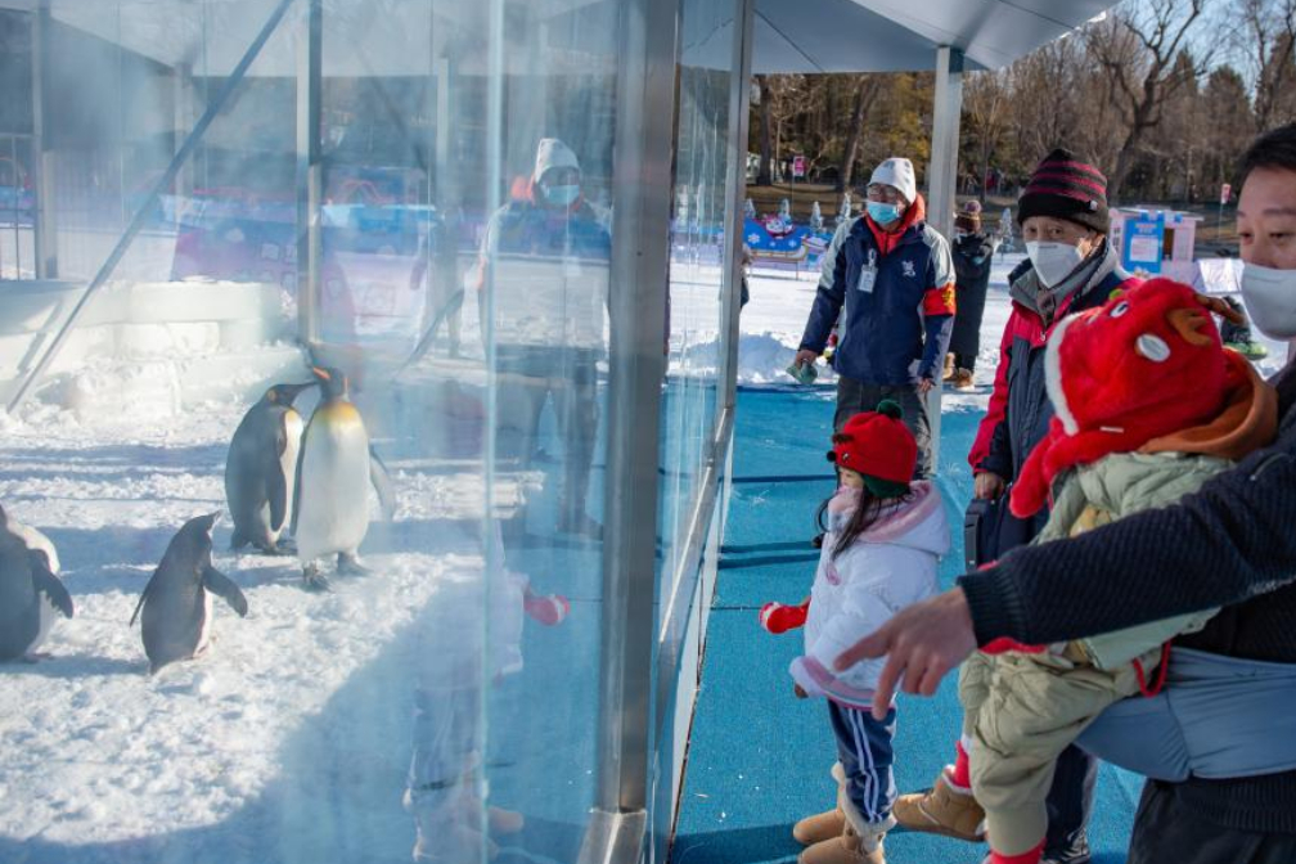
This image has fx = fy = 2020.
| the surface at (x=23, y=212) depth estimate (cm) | 206.8 |
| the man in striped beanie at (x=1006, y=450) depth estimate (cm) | 463.4 |
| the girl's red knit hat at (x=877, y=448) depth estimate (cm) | 410.4 |
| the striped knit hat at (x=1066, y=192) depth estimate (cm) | 441.7 |
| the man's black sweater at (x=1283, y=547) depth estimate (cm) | 263.1 |
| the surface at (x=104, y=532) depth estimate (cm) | 211.6 |
